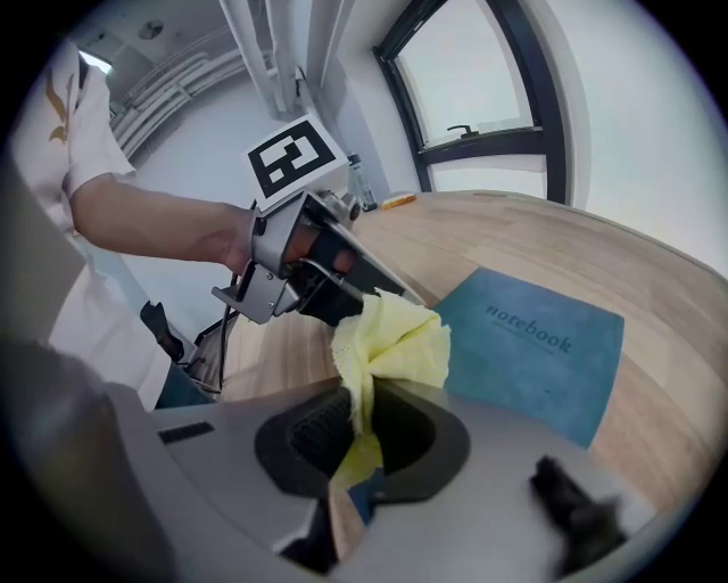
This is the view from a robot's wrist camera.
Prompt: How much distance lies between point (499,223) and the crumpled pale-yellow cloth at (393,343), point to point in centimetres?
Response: 30.3

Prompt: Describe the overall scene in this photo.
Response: A wide fisheye view shows a person in a white top at a table in a pale room with a dark-framed window. The person's hand is at a metal device topped with a black-and-white marker, and other items rest on the tabletop. Part of a grey gripper fills the foreground.

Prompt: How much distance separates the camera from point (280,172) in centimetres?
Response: 9.0

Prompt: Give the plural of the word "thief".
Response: Thieves

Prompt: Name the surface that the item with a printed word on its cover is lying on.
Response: The wooden tabletop

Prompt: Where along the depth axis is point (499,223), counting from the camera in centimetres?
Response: 25.0

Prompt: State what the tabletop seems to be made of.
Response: Wood or wood-look laminate

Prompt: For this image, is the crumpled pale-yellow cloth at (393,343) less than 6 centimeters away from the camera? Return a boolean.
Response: False

